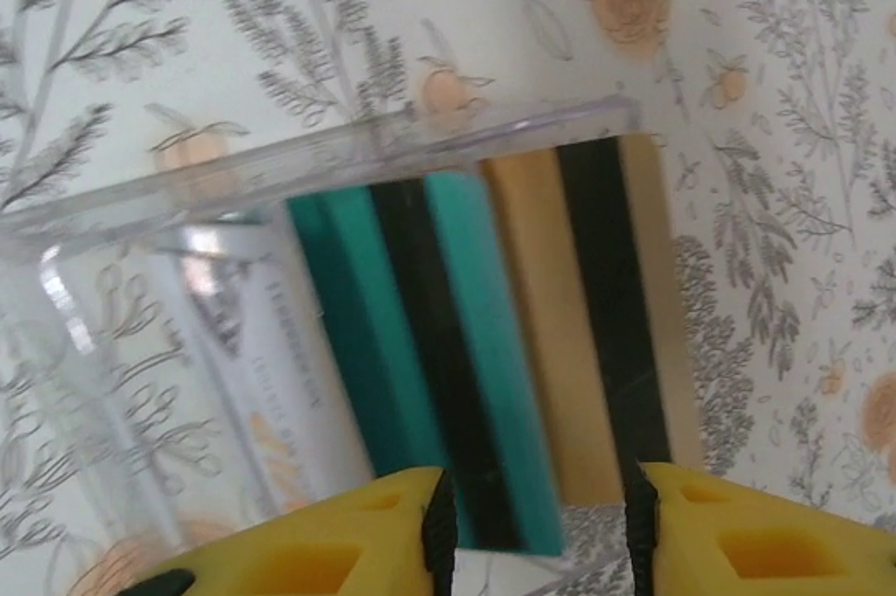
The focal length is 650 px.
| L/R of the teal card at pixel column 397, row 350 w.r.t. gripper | left |
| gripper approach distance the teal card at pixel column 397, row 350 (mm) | 38 |
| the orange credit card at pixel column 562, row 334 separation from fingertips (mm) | 48 |
